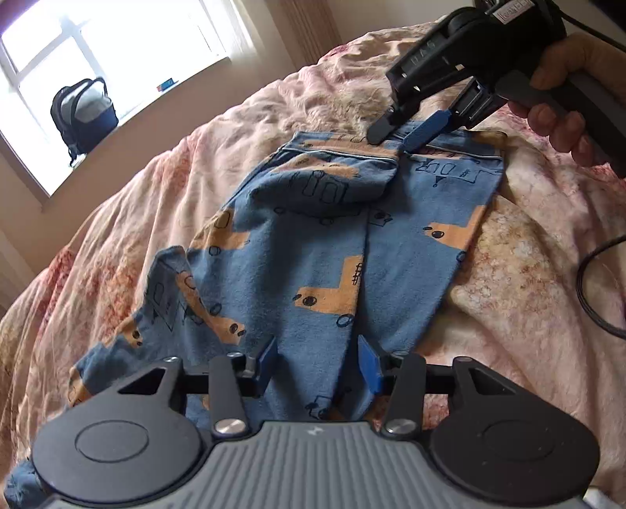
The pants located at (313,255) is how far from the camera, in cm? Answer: 20.6 cm.
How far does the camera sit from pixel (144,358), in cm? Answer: 19.1 cm.
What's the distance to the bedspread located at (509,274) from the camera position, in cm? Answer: 14.2 cm.
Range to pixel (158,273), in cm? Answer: 18.6 cm.
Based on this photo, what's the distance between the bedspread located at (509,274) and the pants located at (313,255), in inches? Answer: 5.2 in.
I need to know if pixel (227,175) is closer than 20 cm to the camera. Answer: No.
